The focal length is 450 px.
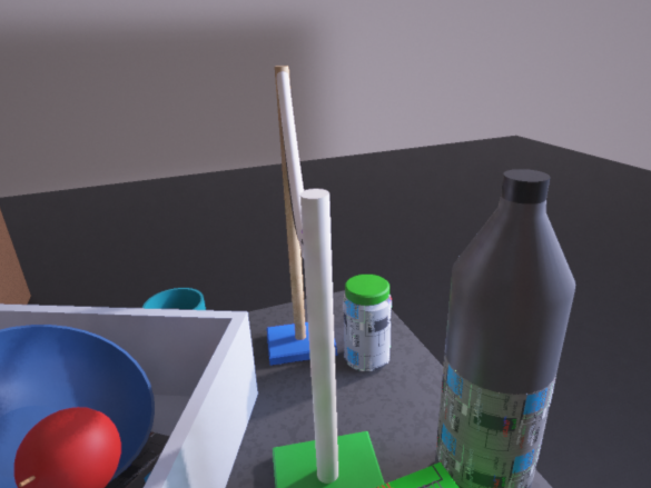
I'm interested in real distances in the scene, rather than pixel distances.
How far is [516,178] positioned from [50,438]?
1.216ft

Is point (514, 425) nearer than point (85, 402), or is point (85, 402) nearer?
point (514, 425)

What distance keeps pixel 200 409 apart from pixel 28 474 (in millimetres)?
121

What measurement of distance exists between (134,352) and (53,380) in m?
0.09

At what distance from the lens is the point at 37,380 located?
46.8cm

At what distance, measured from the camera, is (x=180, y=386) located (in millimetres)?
556

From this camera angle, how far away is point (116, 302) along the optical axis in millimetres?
2556

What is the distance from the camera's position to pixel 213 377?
41.9 centimetres

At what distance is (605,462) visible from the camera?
150.7 centimetres

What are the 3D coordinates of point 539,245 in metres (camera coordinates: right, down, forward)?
(0.146, 0.001, 0.305)

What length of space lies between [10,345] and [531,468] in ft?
1.62

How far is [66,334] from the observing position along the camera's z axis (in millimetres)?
479

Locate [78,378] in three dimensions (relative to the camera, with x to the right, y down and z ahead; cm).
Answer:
(-25.9, 14.1, 48.4)

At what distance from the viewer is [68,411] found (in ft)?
1.14

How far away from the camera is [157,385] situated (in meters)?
0.56

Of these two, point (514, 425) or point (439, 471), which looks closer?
point (514, 425)
